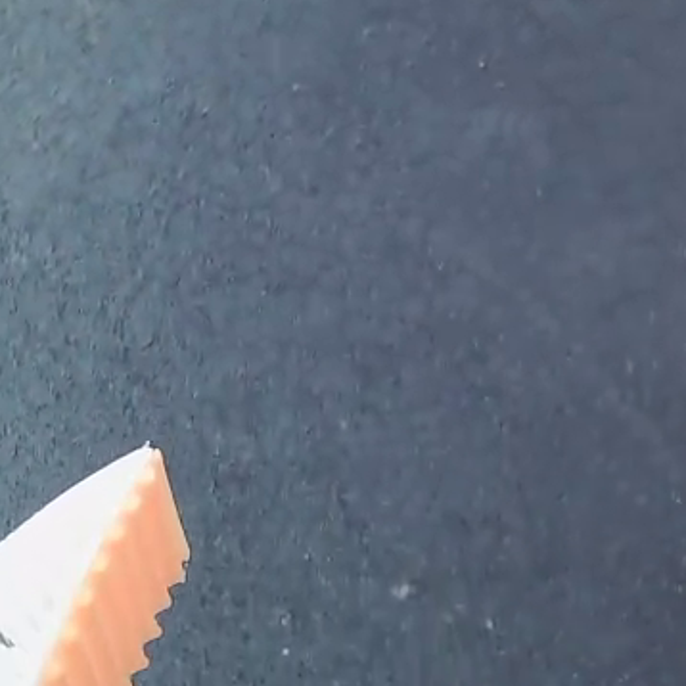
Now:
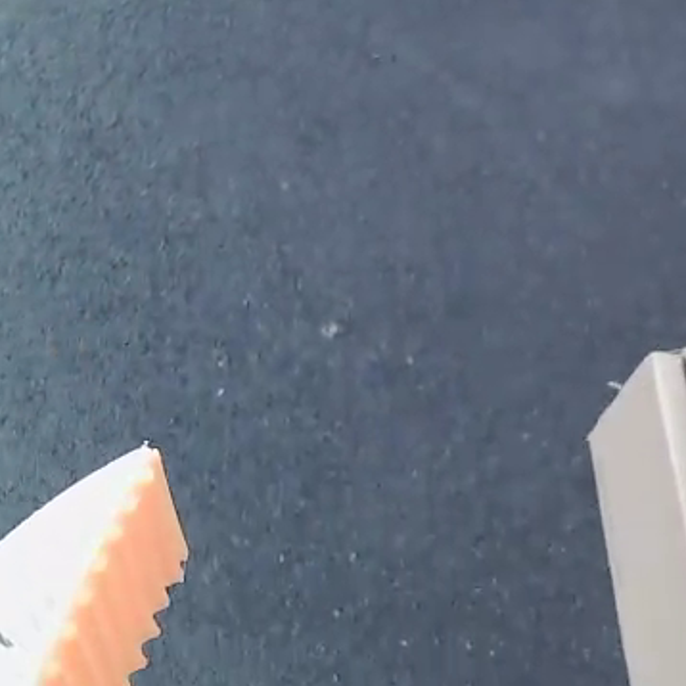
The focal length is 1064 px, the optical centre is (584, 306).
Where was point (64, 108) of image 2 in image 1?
[92, 321]
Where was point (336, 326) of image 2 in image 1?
[405, 590]
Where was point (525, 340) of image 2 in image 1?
[614, 603]
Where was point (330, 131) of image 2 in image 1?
[391, 360]
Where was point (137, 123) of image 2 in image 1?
[173, 345]
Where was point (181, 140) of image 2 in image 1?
[224, 368]
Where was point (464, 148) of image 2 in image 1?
[543, 380]
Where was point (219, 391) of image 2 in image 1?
[281, 657]
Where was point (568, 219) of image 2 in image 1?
[661, 462]
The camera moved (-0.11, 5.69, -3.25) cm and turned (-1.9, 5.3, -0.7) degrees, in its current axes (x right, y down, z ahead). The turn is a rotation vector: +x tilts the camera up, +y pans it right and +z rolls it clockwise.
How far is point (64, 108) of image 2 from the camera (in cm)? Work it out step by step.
Match in image 1: (92, 321)
Lens distortion: too large to triangulate
Estimated depth ≈ 29.6 cm
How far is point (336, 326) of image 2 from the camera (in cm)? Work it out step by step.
Match in image 1: (405, 590)
Lens distortion: too large to triangulate
Estimated depth ≈ 28.6 cm
